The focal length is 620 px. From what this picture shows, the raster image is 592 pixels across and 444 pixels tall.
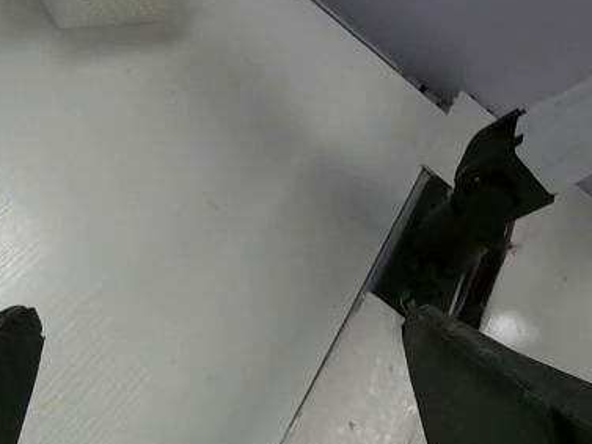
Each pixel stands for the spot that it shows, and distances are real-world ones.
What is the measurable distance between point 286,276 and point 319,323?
47mm

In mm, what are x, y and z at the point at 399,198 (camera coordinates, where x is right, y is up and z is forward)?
(106, 24, 650)

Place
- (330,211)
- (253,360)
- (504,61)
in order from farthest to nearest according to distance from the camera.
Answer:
(504,61) → (330,211) → (253,360)

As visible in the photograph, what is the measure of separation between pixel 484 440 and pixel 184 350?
341 millimetres

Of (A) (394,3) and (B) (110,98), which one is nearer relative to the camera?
(B) (110,98)

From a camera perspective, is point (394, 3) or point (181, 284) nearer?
point (181, 284)

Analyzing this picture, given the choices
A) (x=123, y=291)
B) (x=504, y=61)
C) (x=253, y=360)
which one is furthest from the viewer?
(x=504, y=61)

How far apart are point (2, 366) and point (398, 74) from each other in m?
0.720

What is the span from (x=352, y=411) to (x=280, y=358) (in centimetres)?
7.0

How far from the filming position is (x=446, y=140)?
75.3cm

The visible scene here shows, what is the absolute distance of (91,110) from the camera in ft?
1.630

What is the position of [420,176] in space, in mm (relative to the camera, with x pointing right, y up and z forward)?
(134, 49, 687)

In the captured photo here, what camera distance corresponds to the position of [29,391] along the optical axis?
13.9 cm

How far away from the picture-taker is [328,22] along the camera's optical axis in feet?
2.532

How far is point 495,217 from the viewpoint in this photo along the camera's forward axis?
52.6 centimetres

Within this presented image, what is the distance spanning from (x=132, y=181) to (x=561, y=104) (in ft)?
1.087

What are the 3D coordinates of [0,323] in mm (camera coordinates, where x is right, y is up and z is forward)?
(-62, -22, 124)

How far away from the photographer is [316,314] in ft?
1.656

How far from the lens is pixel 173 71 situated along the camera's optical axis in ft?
1.884

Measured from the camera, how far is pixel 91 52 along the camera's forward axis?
0.531 meters

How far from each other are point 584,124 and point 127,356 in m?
0.364

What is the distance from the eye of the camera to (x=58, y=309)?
0.390 m

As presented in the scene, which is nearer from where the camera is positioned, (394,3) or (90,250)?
(90,250)
